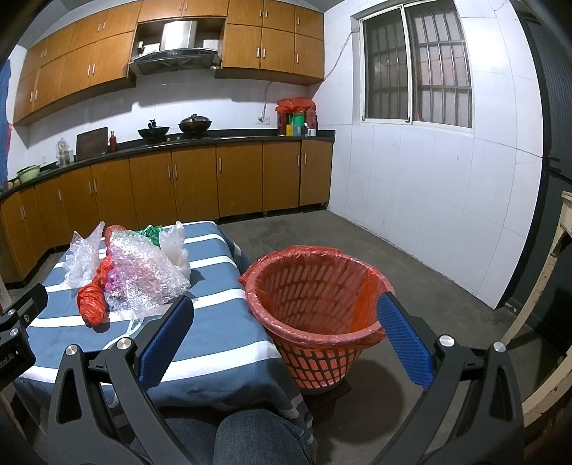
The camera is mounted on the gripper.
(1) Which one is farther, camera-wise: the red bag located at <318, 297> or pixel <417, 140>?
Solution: pixel <417, 140>
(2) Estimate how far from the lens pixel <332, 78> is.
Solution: 1.88 m
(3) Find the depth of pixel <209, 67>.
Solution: 1.76 m
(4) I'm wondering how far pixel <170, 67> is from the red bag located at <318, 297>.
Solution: 2.39 m
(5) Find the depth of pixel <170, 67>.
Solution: 1.51 m
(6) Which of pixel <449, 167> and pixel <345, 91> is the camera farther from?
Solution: pixel <345, 91>
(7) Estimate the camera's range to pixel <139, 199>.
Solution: 1.54 m
